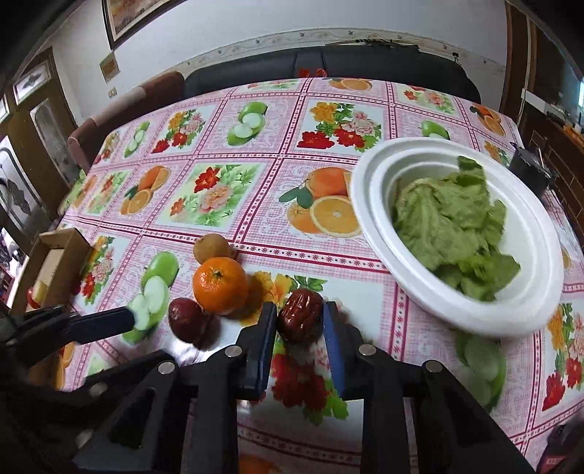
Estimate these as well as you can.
Operator: Compare the depth of the wrinkled red date at 299,318 and the brown kiwi at 211,248. Which is farther?
Robot: brown kiwi
Operator: Compare the depth of the dark red plum at 187,318 and the desk at 226,119. Which is farther?
Robot: desk
Operator: Compare the depth of the point at 293,256 and the point at 375,327. Which is farther?
Robot: point at 293,256
Operator: Compare the depth of the point at 172,266 and the point at 330,382. Which is farther?
Robot: point at 172,266
Operator: Compare the depth of the point at 308,185 and the point at 484,237. Which is farther?
Robot: point at 308,185
